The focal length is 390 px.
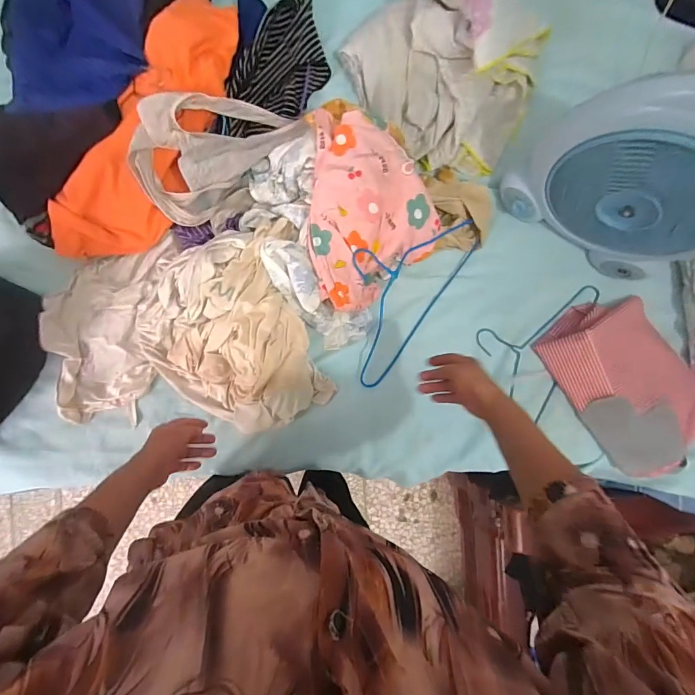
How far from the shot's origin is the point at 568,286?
2.702 ft

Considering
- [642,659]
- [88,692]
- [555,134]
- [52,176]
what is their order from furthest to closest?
1. [52,176]
2. [555,134]
3. [642,659]
4. [88,692]

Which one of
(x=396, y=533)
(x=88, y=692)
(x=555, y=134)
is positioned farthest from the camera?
(x=396, y=533)

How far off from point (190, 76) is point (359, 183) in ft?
1.20

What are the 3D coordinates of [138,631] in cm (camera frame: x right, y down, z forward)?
(-11.4, 15.5, 21.3)

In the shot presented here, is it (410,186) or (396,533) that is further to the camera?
(396,533)

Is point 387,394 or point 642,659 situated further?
point 387,394

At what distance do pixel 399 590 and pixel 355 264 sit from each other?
21.20 inches

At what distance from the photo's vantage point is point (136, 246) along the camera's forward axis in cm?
73.6

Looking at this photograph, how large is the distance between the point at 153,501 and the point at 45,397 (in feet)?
2.24

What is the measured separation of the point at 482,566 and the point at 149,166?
49.70 inches

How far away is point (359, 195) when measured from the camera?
2.149 feet

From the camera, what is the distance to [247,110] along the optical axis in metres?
0.72

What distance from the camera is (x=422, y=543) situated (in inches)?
53.17

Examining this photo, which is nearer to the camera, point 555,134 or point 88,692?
point 88,692

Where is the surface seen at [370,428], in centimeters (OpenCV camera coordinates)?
(4.5, 16.1, 77.6)

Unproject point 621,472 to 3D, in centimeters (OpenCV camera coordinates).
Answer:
(55.4, 25.3, 79.0)

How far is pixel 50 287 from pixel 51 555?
0.57 metres

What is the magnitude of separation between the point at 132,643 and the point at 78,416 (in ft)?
2.09

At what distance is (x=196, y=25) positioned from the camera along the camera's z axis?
685mm

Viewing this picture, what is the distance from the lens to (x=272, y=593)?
0.763 ft

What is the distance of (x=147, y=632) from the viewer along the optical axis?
0.21 metres

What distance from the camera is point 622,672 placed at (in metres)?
0.24
